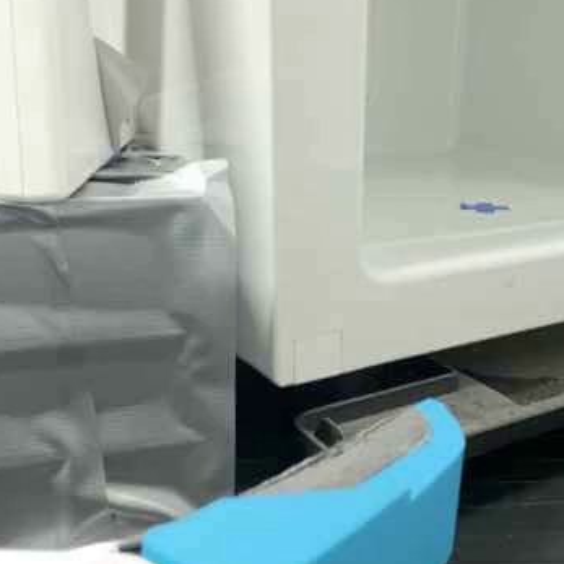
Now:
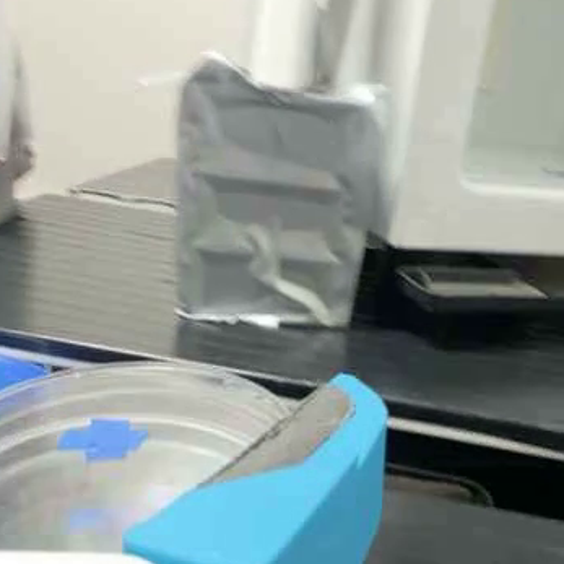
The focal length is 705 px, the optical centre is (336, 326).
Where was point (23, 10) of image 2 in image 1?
out of view
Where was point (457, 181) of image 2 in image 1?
[359, 272]
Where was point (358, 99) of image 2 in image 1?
[180, 190]
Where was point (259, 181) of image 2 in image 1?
[39, 347]
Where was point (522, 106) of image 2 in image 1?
[405, 111]
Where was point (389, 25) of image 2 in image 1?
[212, 55]
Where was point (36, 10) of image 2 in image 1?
out of view
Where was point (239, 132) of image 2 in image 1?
out of view
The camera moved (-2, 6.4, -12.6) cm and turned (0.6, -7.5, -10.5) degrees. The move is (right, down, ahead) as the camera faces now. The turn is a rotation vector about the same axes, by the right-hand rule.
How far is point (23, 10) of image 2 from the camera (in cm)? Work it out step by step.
In image 1: out of view, so can't triangulate
Depth ~ 110.7 cm
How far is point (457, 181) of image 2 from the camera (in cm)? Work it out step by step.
In image 1: (359, 272)
Lens distortion: small
Corrected for the turn = (359, 272) rotated by (-0.6, 7.5, 10.5) degrees = (461, 292)
Disparity in y = 292 - 181 = 111 px
Pixels from centre = 292 - 326 = -34 px
Depth = (focal length * move down - pixels from centre * move ahead) / disparity = (705 * 6.4 - (-34) * (-12.6)) / 111 = (4512 - 428.4) / 111 = 4083.6 / 111 = 36.8 cm
